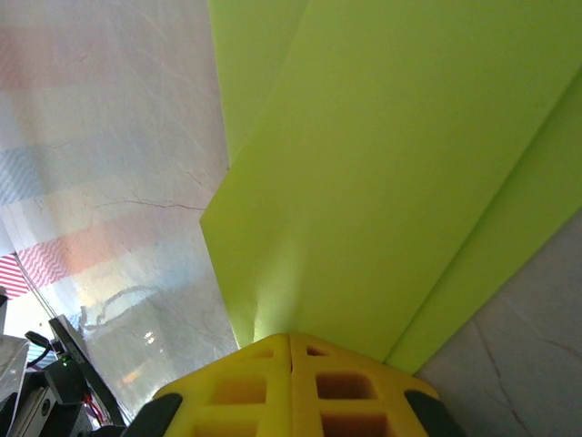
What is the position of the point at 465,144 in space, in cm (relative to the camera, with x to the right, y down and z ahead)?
(2.4, -1.0, 4.8)

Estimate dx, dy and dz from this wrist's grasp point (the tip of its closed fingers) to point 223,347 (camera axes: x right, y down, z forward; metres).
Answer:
(-0.024, 0.011, 0.035)

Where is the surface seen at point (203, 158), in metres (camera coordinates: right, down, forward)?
(-0.022, -0.016, 0.094)

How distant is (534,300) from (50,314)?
0.635m

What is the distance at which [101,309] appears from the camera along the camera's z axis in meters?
0.253

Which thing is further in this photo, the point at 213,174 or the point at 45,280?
the point at 45,280

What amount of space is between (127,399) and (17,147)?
0.737 feet

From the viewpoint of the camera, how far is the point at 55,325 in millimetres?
469

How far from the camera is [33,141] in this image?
0.224 meters

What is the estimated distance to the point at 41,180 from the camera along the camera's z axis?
0.248m

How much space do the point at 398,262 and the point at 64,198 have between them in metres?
0.221

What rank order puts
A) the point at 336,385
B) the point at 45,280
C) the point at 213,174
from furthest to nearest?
the point at 45,280 > the point at 213,174 > the point at 336,385

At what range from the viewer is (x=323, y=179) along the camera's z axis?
6.8 cm

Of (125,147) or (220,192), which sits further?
(125,147)

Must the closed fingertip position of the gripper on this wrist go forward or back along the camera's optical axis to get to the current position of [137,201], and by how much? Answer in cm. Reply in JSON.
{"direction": "forward", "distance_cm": 4.3}

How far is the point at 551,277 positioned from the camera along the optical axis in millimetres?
46

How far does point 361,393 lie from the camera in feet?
0.233

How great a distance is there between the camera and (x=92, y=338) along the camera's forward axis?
0.328 m

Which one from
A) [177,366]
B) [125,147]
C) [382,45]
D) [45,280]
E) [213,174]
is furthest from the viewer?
[45,280]

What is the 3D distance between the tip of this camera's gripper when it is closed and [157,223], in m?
0.069

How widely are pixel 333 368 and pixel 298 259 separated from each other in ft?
0.077

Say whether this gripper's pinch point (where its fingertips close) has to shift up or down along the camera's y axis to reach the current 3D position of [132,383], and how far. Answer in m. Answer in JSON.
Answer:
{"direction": "down", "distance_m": 0.090}

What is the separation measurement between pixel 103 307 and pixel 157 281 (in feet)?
0.415

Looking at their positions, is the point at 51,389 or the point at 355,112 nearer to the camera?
the point at 355,112

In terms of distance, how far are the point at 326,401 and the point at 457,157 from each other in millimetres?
45

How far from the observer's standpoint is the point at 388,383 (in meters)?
0.065

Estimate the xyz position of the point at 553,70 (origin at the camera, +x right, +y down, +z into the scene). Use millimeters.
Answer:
(29, -16, 39)
